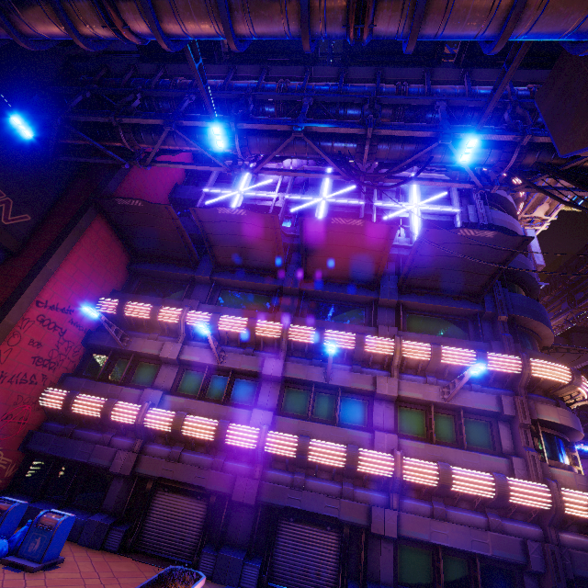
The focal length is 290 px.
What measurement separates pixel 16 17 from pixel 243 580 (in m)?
16.2

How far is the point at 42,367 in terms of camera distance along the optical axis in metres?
12.7

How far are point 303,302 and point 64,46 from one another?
15.3 metres

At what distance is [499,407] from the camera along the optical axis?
11984 millimetres

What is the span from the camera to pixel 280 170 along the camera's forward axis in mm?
12359

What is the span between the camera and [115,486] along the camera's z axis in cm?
1162

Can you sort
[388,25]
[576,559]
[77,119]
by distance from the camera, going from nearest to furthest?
1. [388,25]
2. [576,559]
3. [77,119]

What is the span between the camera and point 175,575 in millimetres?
7207

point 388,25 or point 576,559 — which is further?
point 576,559

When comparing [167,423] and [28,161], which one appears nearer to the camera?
[167,423]

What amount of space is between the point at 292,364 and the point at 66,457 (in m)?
9.87

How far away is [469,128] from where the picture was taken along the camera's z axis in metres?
10.4

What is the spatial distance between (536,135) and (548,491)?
11.9m

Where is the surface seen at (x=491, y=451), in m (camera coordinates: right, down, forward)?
(7.81, 6.24, 11.65)

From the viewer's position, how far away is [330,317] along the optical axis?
15.4 meters

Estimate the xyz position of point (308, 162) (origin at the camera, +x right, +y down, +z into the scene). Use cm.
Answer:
(102, -943, 2103)

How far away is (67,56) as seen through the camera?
1465cm

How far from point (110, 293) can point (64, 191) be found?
18.1ft

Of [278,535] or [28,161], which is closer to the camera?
[278,535]

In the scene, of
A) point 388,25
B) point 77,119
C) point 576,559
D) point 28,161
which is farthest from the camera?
point 28,161

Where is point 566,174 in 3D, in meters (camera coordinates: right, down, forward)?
(9.15, -4.03, 9.88)

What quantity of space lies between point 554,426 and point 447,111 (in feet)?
43.8

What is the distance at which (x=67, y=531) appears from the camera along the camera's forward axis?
29.1 ft
